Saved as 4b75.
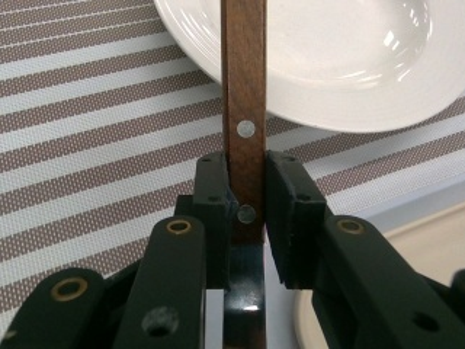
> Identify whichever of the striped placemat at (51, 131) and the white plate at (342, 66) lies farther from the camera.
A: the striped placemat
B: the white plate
B: the white plate
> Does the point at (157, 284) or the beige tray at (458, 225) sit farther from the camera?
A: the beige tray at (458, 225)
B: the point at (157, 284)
A: the beige tray at (458, 225)
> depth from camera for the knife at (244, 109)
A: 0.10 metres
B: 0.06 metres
A: 0.10 metres
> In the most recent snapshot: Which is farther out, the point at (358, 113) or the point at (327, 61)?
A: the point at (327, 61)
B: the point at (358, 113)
A: the point at (327, 61)
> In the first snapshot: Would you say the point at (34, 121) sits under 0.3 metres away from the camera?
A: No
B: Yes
B: Yes
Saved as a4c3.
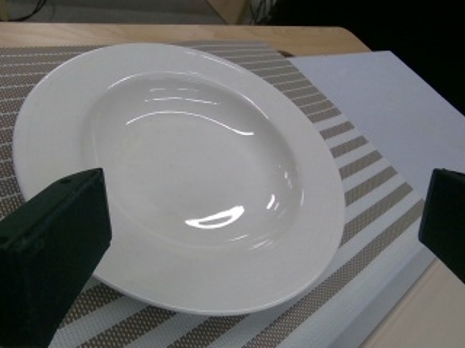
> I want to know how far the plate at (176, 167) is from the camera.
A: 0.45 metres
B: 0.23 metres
B: 0.23 metres
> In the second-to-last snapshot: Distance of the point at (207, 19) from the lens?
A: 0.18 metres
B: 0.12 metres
A: 0.18 metres
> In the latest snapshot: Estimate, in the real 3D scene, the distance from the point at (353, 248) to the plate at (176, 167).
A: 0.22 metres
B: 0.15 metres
B: 0.15 metres
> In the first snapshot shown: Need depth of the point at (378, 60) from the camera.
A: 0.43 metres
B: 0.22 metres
B: 0.22 metres
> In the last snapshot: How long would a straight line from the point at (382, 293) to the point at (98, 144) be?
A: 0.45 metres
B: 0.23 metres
B: 0.23 metres
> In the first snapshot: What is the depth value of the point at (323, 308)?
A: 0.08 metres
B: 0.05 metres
A: 0.08 metres
